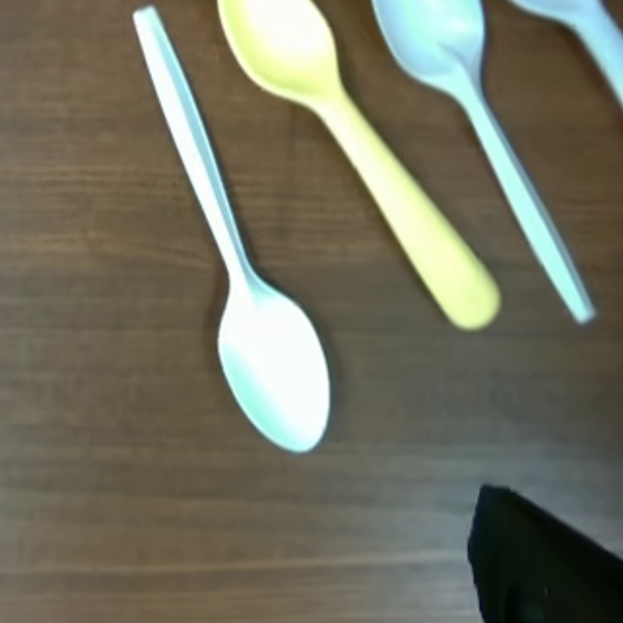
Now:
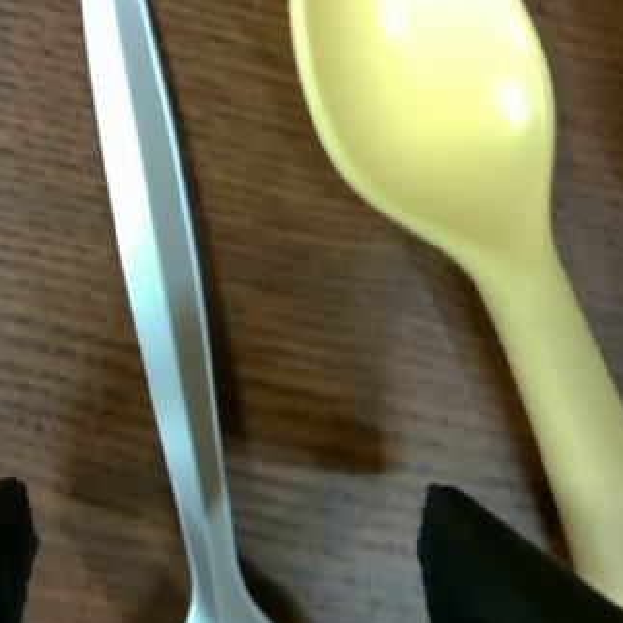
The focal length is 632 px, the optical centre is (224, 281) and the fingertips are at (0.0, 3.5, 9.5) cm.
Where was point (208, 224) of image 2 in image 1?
[206, 116]
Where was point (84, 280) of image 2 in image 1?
[159, 150]
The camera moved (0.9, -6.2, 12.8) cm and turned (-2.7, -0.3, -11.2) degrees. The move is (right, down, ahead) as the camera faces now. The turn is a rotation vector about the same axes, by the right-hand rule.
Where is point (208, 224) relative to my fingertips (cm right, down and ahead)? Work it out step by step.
In image 1: (206, 116)
Lens distortion: small
Corrected for the turn = (206, 116) rotated by (2.7, 0.3, 11.2) degrees = (245, 84)
Shift in y = 84 - 224 = -140 px
Pixels from centre = 84 - 281 = -197 px
Depth = (focal length * move down - pixels from centre * move ahead) / shift = (632 * (-6.2) - (-197) * 12.8) / (-140) = (-3918.4 - (-2521.6)) / (-140) = -1396.8 / (-140) = 10.0 cm
Right of the camera = (x - centre x) * depth / focal length = (208 - 224) * 10.0 / 632 = -0.3 cm
Down from the camera = (y - centre y) * depth / focal length = (224 - 281) * 10.0 / 632 = -0.9 cm
Offset = (right, down, depth) - fingertips = (-0.3, -0.9, 10.0) - (0.0, 3.5, 9.5) = (-0.3, -4.4, 0.5) cm
Between the fingers? no
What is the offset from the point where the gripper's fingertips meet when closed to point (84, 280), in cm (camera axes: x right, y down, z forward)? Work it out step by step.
In image 1: (159, 150)
Lens distortion: small
Corrected for the turn = (159, 150) rotated by (2.7, 0.3, 11.2) degrees = (191, 109)
Shift in y = 109 - 280 = -171 px
Pixels from centre = 109 - 281 = -172 px
Depth = (focal length * move down - pixels from centre * move ahead) / shift = (632 * (-6.2) - (-172) * 12.8) / (-171) = (-3918.4 - (-2201.6)) / (-171) = -1716.8 / (-171) = 10.0 cm
Right of the camera = (x - centre x) * depth / focal length = (84 - 224) * 10.0 / 632 = -2.2 cm
Down from the camera = (y - centre y) * depth / focal length = (280 - 281) * 10.0 / 632 = 0.0 cm
Offset = (right, down, depth) - fingertips = (-2.2, 0.0, 10.0) - (0.0, 3.5, 9.5) = (-2.2, -3.5, 0.5) cm
Between the fingers? no
